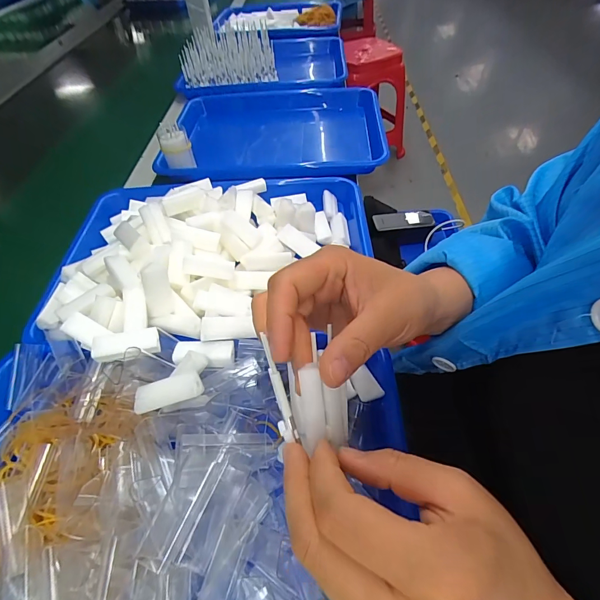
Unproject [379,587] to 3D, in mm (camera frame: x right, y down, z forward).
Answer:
(28, 100, 126)

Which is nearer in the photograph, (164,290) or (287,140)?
(164,290)

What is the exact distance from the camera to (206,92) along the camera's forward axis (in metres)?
0.679

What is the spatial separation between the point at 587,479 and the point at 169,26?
1.762 m

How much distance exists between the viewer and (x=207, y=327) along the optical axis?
281 mm

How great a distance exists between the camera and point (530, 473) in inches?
12.78

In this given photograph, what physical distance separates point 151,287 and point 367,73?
5.725 feet

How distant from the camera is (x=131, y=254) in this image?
0.333 m

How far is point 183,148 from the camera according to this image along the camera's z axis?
1.674 feet

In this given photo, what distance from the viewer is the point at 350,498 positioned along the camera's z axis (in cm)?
13.8

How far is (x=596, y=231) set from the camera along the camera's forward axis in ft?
0.685

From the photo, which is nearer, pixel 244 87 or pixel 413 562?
pixel 413 562

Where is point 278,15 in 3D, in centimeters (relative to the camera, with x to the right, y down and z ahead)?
(-5.9, -77.4, 99.1)

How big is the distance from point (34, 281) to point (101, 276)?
3.932 ft

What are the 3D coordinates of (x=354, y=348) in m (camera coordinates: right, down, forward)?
(0.028, 0.025, 0.185)

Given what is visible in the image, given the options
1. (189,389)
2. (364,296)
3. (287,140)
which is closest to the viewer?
(364,296)

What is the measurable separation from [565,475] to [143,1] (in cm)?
178.9

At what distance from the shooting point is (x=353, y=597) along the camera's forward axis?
13.0 centimetres

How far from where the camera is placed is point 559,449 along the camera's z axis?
322 millimetres

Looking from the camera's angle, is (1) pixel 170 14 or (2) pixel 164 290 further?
(1) pixel 170 14

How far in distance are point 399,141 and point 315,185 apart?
1.703 m

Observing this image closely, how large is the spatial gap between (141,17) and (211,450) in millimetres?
1716

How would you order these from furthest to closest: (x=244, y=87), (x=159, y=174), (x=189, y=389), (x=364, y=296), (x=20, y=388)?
1. (x=244, y=87)
2. (x=159, y=174)
3. (x=20, y=388)
4. (x=189, y=389)
5. (x=364, y=296)
